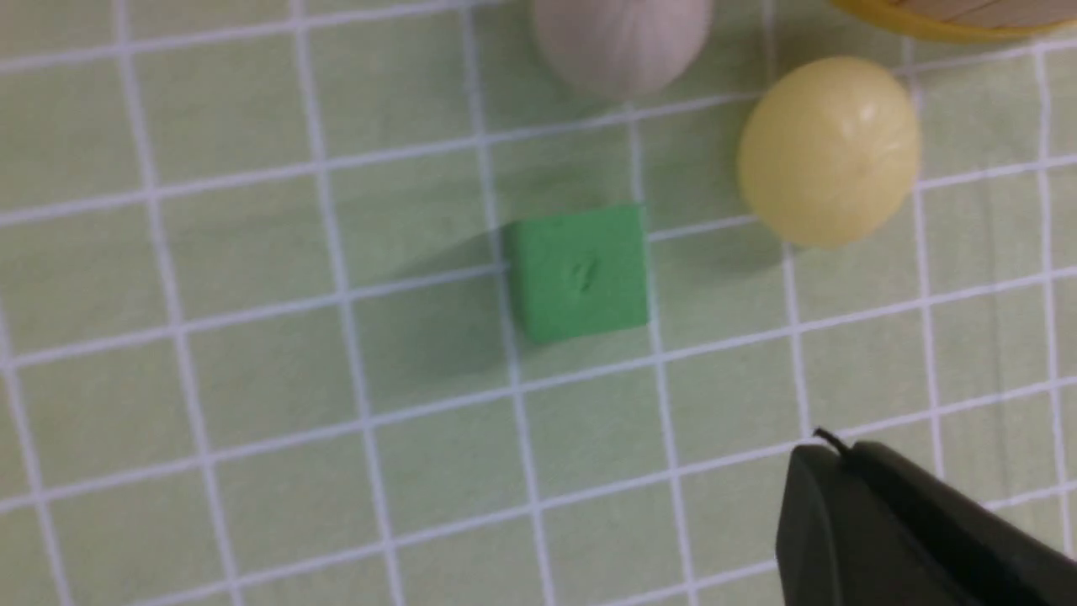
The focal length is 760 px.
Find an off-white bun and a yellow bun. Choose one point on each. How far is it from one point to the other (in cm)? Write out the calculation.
Off-white bun: pixel (623, 42), depth ≈ 21.2 cm
Yellow bun: pixel (828, 151), depth ≈ 21.9 cm
Difference across the image ≈ 6.6 cm
Depth difference = 21.9 - 21.2 = 0.7 cm
Straight-line distance = sqrt(difference across the image^2 + depth difference^2) = sqrt(6.6^2 + 0.7^2) = 6.6 cm
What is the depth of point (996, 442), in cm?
26.7
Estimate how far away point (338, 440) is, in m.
0.240
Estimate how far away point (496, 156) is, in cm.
23.9
